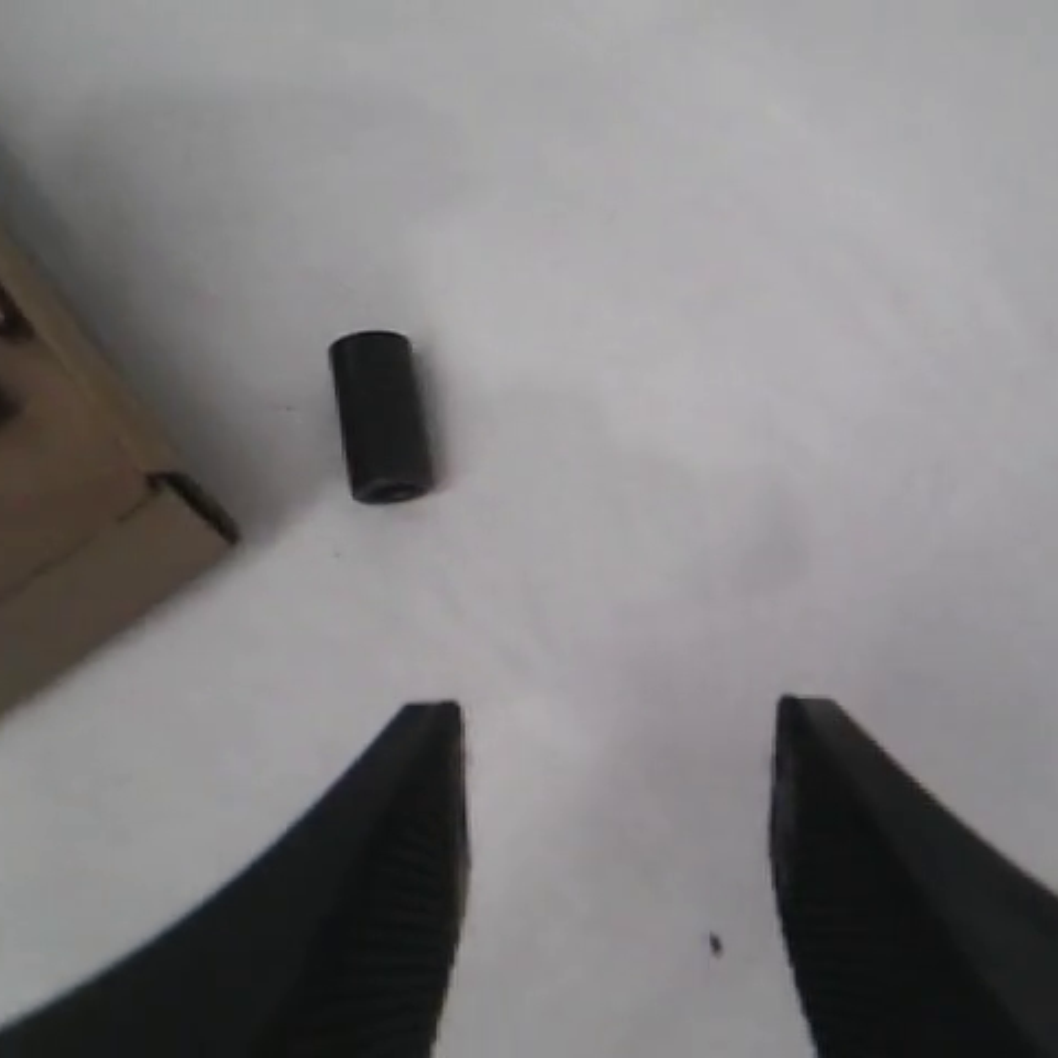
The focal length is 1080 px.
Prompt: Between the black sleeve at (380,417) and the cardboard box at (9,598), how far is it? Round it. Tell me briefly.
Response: Approximately 3 inches.

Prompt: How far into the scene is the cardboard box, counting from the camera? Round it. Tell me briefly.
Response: Around 8 inches.

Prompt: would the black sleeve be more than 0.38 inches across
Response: Yes

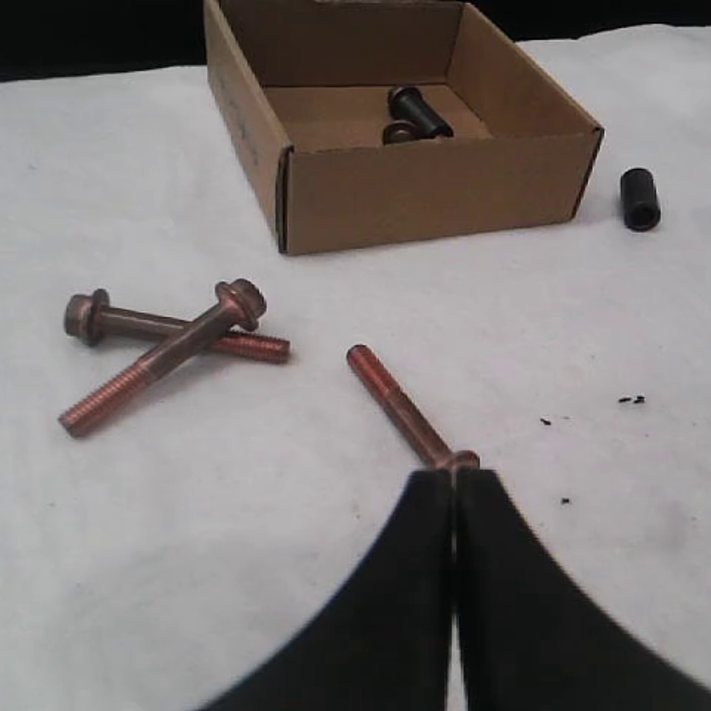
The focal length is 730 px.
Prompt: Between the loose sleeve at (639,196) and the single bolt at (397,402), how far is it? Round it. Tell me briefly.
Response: Approximately 7 inches.

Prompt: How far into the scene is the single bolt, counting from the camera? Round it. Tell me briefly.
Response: Around 10 inches.

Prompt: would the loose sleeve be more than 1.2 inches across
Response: No

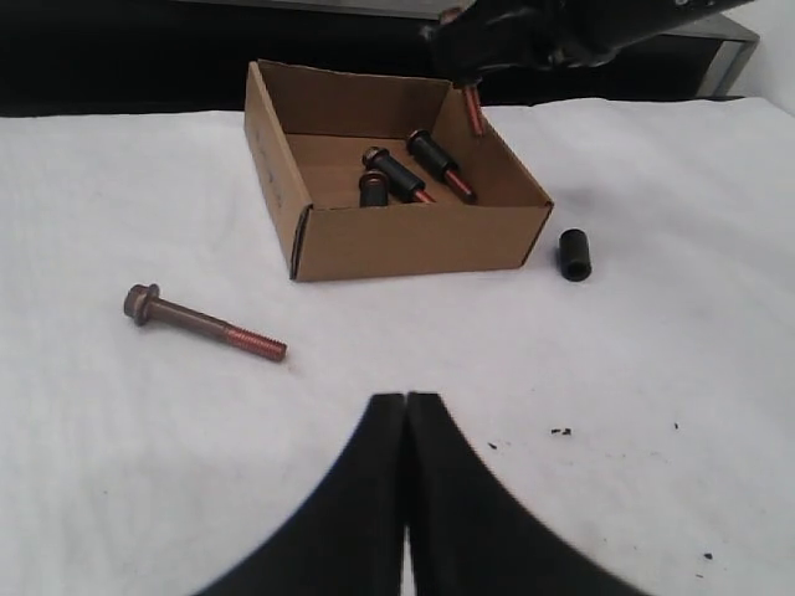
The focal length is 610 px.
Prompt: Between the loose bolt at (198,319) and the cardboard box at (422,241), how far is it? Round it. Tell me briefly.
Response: Approximately 5 inches.

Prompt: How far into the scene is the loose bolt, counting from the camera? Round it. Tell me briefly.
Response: Around 11 inches.

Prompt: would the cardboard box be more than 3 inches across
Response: Yes

